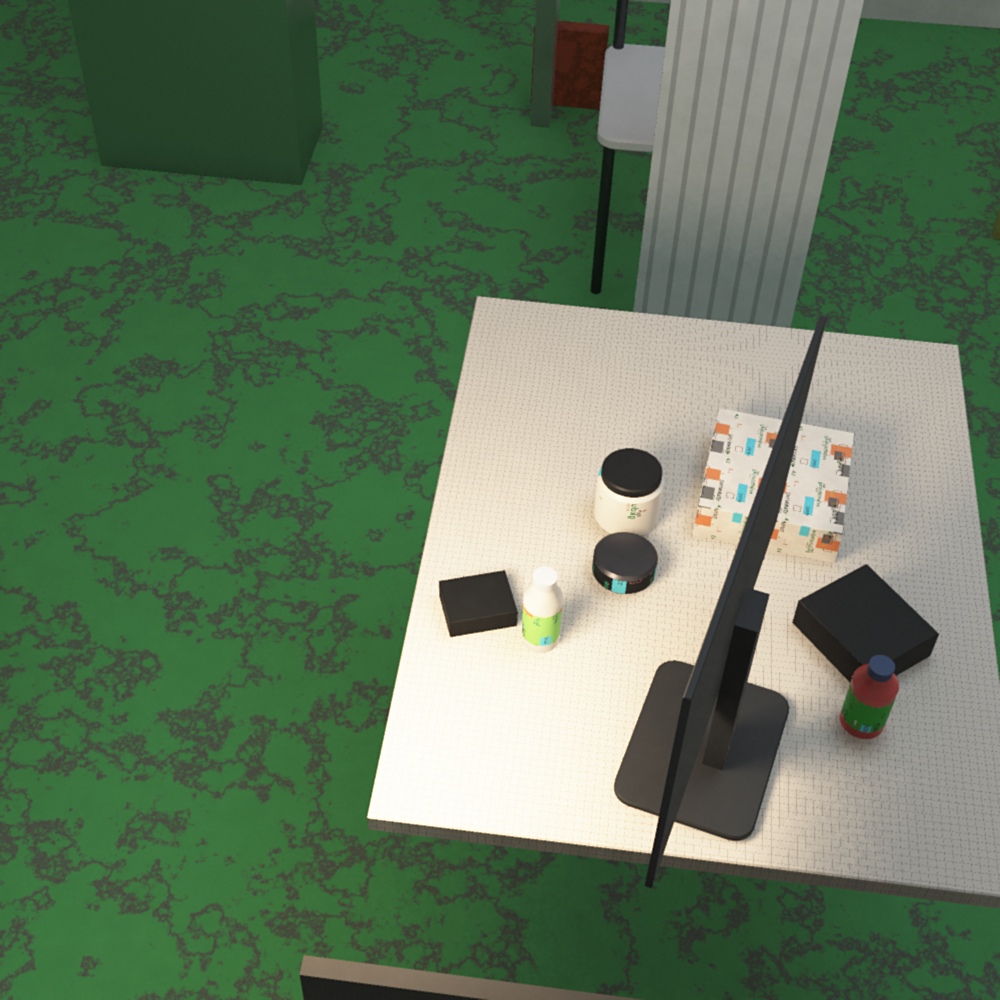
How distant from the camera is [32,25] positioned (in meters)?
4.53

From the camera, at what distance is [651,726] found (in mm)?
1809

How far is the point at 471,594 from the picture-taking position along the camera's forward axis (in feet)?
6.27

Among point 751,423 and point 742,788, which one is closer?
point 742,788

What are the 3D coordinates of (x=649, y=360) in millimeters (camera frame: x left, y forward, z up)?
(-227, 2267, 212)

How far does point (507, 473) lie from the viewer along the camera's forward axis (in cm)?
210.0

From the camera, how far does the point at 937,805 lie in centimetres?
175.7

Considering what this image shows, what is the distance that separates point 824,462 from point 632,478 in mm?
281

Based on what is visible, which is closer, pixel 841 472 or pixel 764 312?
pixel 841 472

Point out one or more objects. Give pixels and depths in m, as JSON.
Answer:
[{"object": "box", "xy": [805, 491], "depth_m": 2.010}]

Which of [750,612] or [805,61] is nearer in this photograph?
[750,612]

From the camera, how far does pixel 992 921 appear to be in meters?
2.62

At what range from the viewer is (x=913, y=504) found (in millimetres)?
2081

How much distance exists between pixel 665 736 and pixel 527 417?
57.6 centimetres

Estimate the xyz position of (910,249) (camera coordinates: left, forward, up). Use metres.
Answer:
(-1.072, 3.903, 0.654)

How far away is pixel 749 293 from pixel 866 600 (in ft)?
4.63

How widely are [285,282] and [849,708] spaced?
231.2 cm

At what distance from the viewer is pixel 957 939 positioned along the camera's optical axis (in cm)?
260.0
